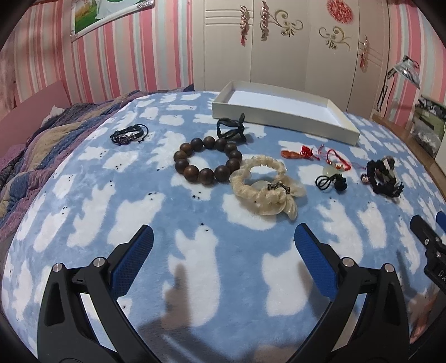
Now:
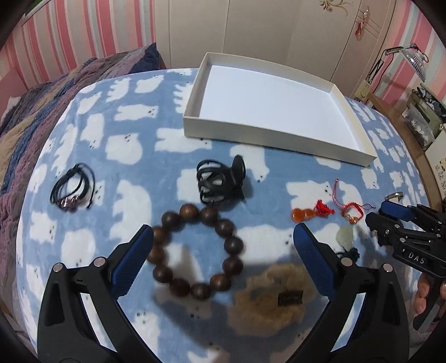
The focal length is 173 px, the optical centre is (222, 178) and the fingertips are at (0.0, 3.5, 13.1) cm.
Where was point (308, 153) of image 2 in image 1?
[299, 130]
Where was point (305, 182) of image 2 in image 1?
[294, 142]
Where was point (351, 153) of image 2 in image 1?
[334, 129]
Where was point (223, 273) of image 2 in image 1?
[225, 166]
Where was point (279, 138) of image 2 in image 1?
[275, 117]
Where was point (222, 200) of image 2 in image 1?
[231, 137]
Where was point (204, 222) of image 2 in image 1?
[218, 149]
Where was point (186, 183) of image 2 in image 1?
[210, 133]
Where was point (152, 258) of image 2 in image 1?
[178, 155]
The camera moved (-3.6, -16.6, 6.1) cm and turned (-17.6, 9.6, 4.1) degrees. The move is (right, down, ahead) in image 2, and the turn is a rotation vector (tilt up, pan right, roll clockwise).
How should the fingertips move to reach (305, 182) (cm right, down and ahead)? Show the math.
Match in image 1: (294, 142)
Lens distortion: small
Without the rotation = (294, 142) rotated by (17.6, -9.6, -4.1) degrees = (263, 80)
Disparity in y = 80 - 182 = -102 px
Pixels from centre = 80 - 178 = -98 px
Depth = (focal length · move down - pixels from centre · move ahead) / disparity = (173 · (-16.6) - (-98) · 6.1) / (-102) = (-2871.8 - (-597.8)) / (-102) = -2274 / (-102) = 22.3 cm
Right of the camera ≈ 11.7 cm
Down from the camera ≈ 0.5 cm
From the fingertips = (right, down, depth) - fingertips = (11.7, 0.5, 22.3) - (0.0, 3.5, 13.1) = (11.7, -3.0, 9.2) cm
Is that point where the fingertips would close? no
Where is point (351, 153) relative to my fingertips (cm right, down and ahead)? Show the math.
Match in image 1: (334, 129)
Lens distortion: too large to triangulate
Estimated depth ≈ 21.9 cm
Right of the camera ≈ 20.7 cm
Down from the camera ≈ -4.0 cm
From the fingertips = (right, down, depth) - fingertips = (20.7, -4.0, 21.9) - (0.0, 3.5, 13.1) = (20.7, -7.5, 8.8) cm
Is that point where the fingertips would close? no
